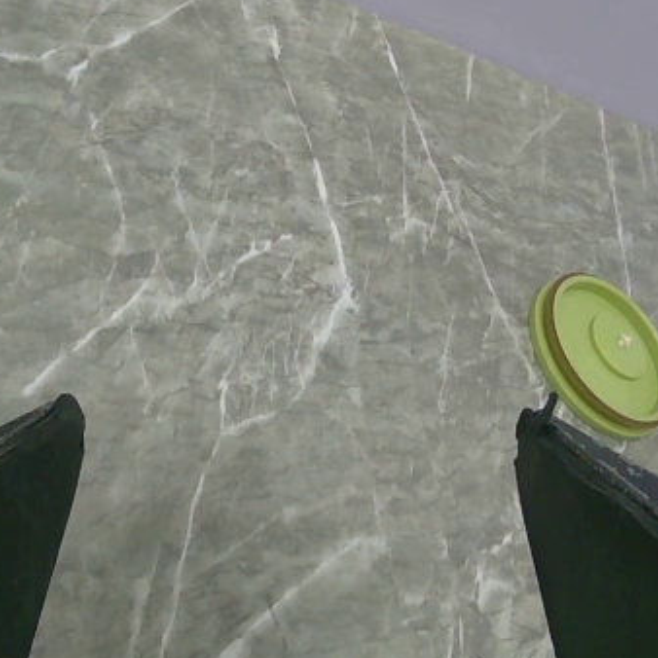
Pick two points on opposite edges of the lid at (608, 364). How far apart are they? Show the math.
True span ≈ 10.9 cm
Endpoints: (548, 286), (656, 426)
Apparent span = √((656 - 548)² + (426 - 286)²) = 177 px
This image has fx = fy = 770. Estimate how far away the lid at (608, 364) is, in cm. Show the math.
Distance = focal length × true span / apparent span = 770 × 10.9 / 177 = 47.4 cm
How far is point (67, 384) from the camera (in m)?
0.308
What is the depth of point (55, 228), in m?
0.340
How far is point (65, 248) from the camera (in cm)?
33.8
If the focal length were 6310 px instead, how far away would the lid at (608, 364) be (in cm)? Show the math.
Distance = focal length × true span / apparent span = 6310 × 10.9 / 177 = 388.6 cm
